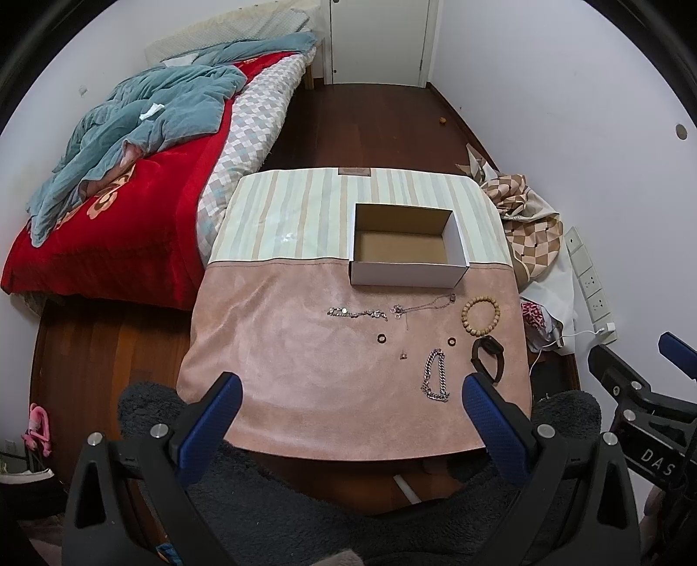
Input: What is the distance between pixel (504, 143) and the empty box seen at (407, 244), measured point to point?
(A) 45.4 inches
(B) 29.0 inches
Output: A
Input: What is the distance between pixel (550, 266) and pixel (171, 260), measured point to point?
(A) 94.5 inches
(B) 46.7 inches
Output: B
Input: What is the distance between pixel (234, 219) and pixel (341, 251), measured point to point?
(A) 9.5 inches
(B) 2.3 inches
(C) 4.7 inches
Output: A
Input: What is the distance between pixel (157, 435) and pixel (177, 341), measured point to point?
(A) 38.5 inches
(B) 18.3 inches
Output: A
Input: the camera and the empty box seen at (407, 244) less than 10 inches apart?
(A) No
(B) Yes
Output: A
